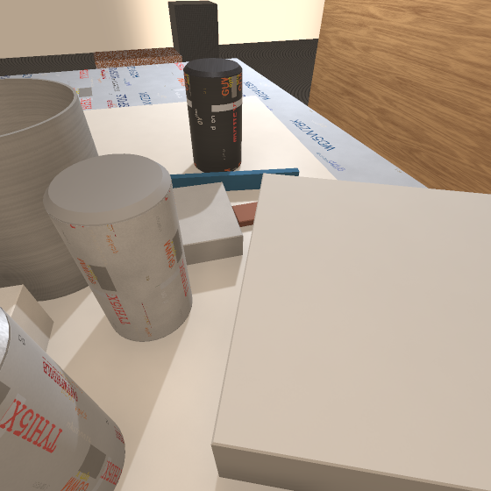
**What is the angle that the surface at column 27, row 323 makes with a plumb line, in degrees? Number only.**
0

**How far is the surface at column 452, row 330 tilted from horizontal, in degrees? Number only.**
0

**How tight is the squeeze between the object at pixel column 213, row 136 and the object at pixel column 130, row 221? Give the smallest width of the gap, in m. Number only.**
0.173

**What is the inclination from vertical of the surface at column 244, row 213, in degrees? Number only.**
90

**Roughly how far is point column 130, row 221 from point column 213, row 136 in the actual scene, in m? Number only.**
0.240

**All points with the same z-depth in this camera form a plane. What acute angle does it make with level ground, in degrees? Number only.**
45

